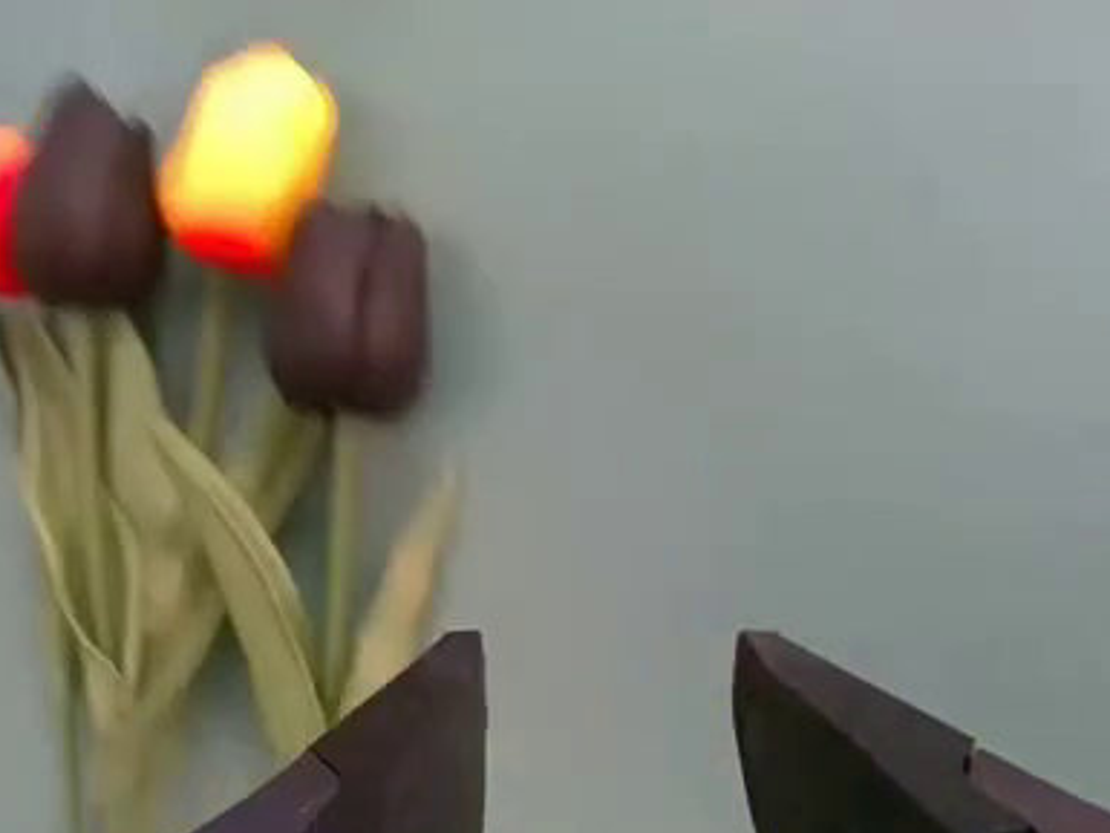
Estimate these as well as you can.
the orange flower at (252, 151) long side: 0.045m
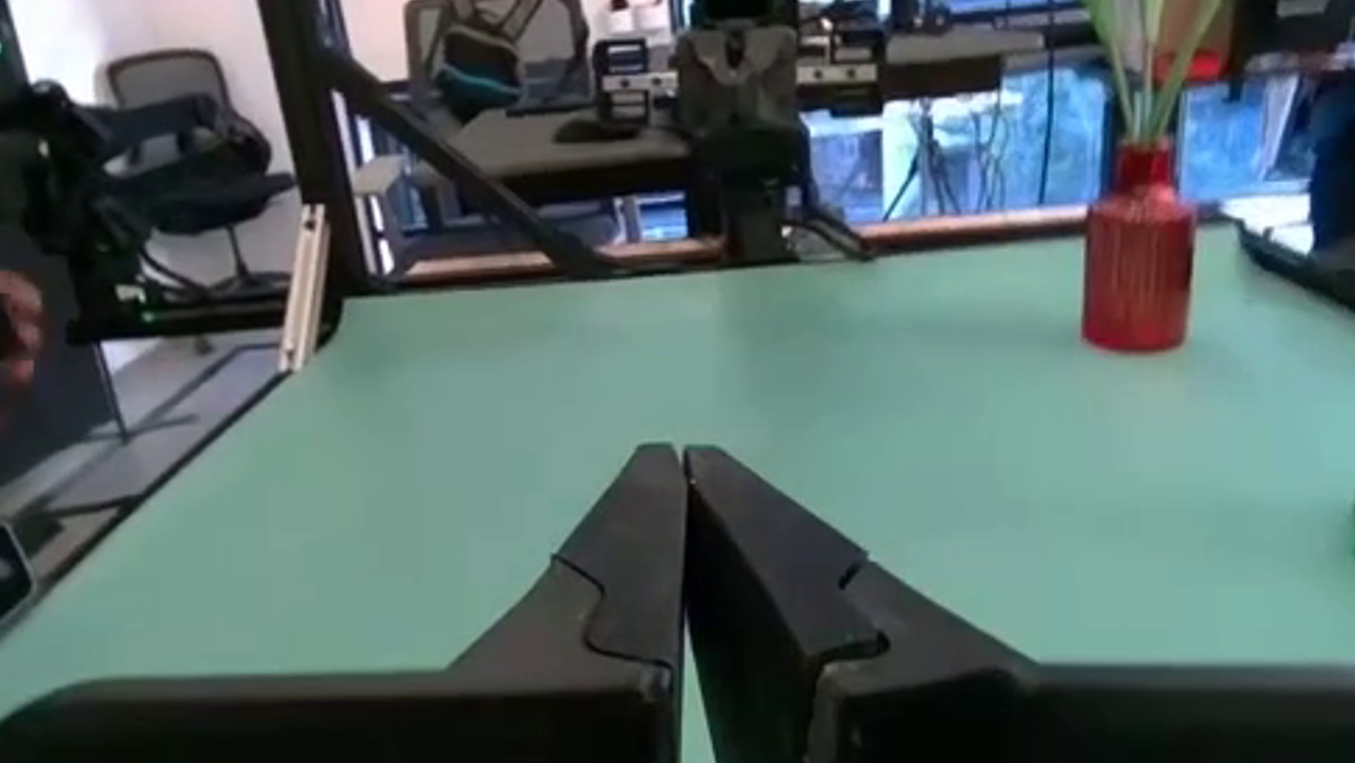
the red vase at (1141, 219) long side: 0.123m
